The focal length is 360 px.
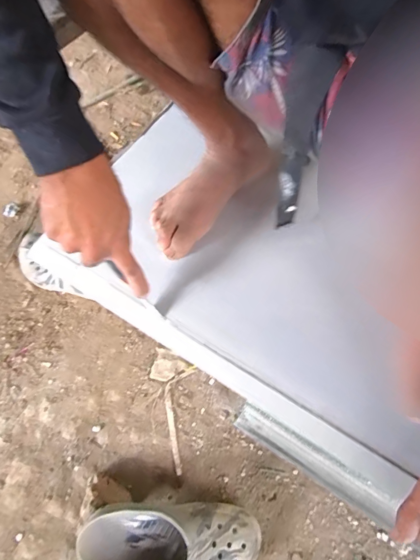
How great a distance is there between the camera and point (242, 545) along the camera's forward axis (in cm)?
52.7

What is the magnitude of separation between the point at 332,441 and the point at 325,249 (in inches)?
13.00

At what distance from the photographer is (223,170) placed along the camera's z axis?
463mm

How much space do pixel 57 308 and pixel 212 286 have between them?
0.457m

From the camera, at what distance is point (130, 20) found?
26.1cm

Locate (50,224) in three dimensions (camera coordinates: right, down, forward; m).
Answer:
(-0.150, -0.052, 0.337)

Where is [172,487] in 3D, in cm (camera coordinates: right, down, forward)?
(-6.2, 34.6, 59.9)

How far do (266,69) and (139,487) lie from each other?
627 mm

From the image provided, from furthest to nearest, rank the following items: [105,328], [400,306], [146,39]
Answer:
[105,328] → [400,306] → [146,39]

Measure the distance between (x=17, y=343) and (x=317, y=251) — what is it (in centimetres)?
63.1

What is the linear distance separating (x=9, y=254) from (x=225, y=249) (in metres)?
0.610

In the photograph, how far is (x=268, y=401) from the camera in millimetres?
618

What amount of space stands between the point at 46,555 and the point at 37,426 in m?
0.195

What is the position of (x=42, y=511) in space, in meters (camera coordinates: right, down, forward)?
(-0.273, 0.377, 0.585)

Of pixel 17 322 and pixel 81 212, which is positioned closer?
pixel 81 212

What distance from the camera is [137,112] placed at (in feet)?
3.422

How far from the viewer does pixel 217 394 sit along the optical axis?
0.677m

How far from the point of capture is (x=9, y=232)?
0.879 m

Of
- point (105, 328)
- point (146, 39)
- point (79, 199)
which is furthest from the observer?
point (105, 328)

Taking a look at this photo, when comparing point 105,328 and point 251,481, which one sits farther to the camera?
point 105,328

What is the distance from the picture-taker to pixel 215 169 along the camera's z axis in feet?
1.507

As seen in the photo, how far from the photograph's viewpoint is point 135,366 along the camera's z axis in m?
0.699

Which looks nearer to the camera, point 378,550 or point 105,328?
point 378,550
